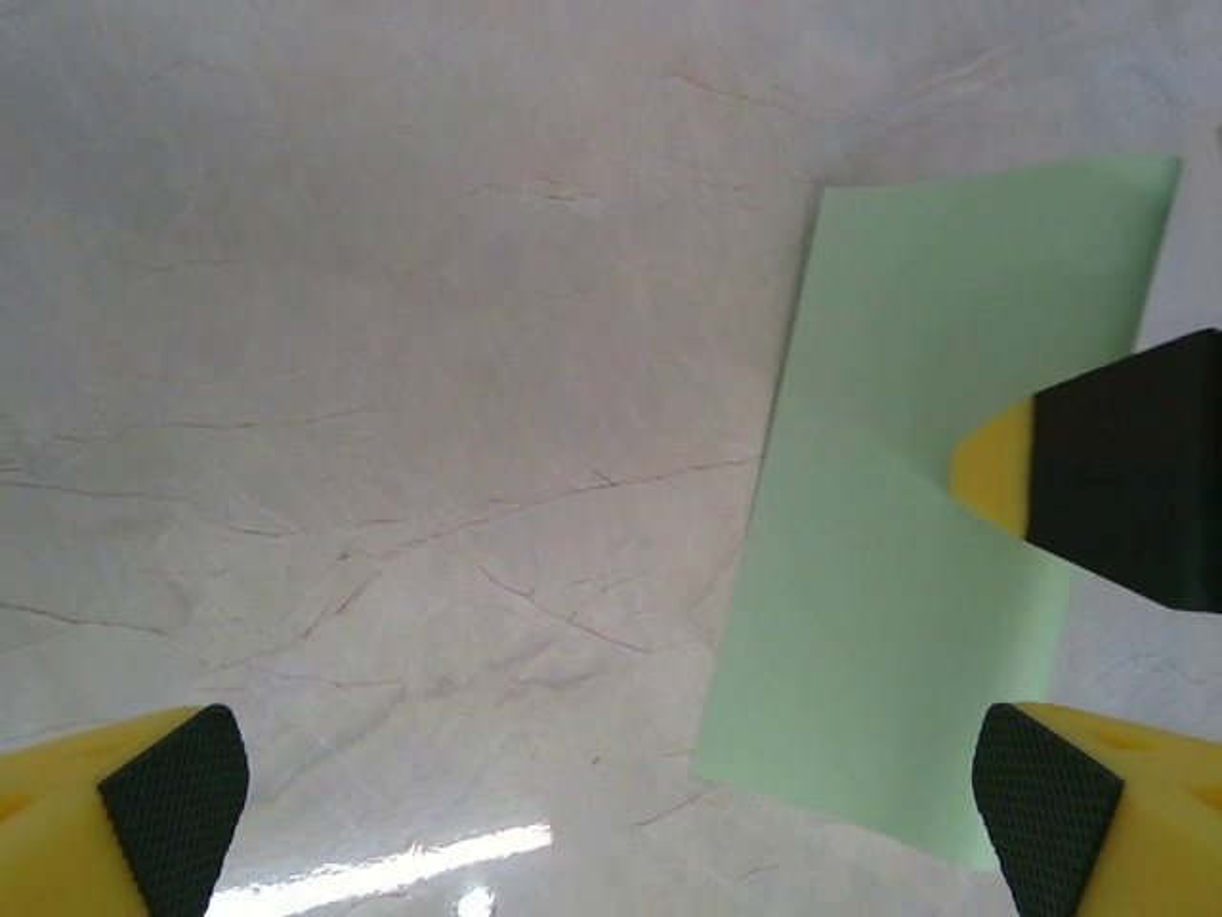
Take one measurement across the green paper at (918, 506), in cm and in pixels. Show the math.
Real size: about 20.1 cm
Endpoints: (840, 815), (1003, 175)
Size in pixels = sqrt((1003 - 840)^2 + (815 - 175)^2) = 660 px
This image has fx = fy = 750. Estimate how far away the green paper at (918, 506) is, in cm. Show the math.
Depth = focal length * real size / size in pixels = 750 * 20.1 / 660 = 22.8 cm
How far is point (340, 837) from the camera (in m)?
0.17
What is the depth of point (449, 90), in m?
0.19
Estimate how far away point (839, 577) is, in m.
0.23
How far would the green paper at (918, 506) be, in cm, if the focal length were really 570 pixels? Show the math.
Depth = focal length * real size / size in pixels = 570 * 20.1 / 660 = 17.4 cm
